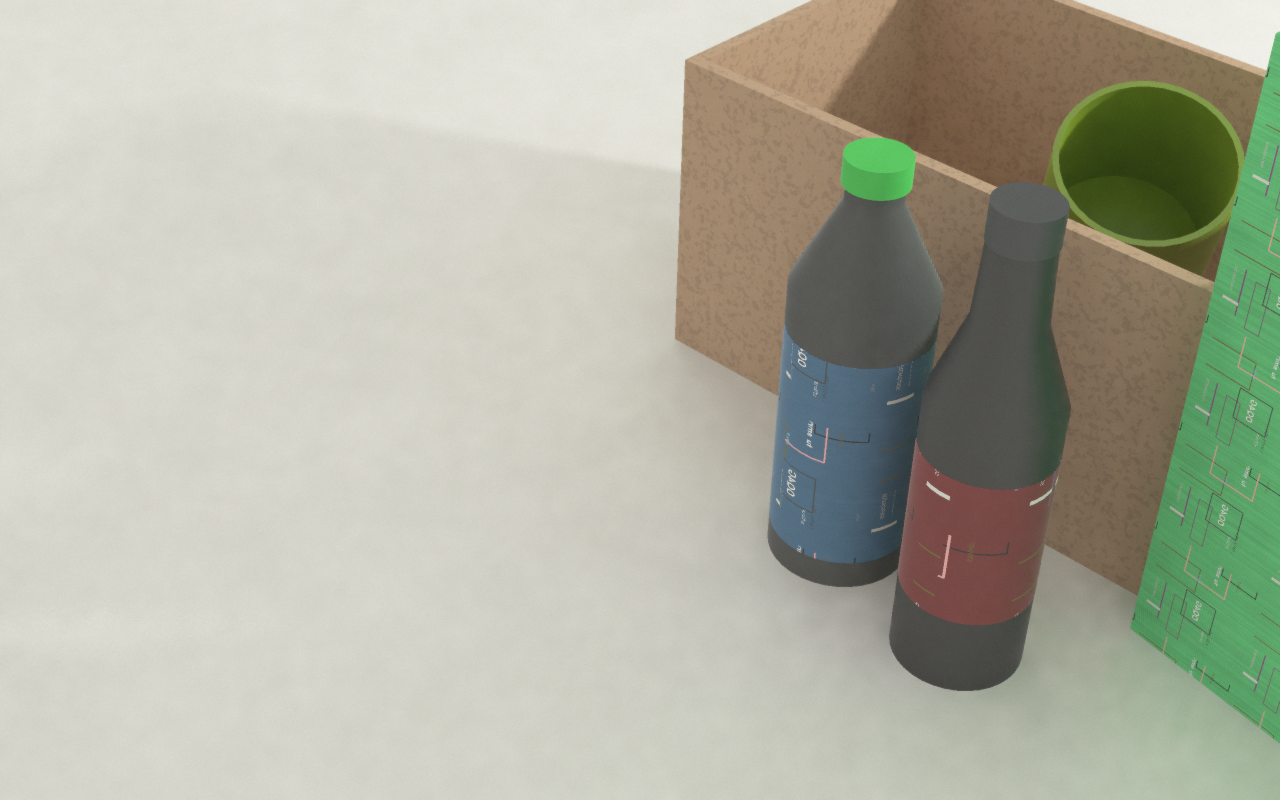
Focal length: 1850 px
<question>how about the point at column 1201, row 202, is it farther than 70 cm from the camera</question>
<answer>yes</answer>
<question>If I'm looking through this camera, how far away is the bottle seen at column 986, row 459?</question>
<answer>73.6 cm</answer>
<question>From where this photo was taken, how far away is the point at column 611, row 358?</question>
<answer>100.9 cm</answer>
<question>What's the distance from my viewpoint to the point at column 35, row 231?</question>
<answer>110.1 cm</answer>
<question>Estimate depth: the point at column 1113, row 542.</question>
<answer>86.1 cm</answer>
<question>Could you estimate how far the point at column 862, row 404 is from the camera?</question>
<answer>80.1 cm</answer>
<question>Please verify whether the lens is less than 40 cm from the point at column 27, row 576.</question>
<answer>no</answer>
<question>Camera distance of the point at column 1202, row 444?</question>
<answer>76.8 cm</answer>
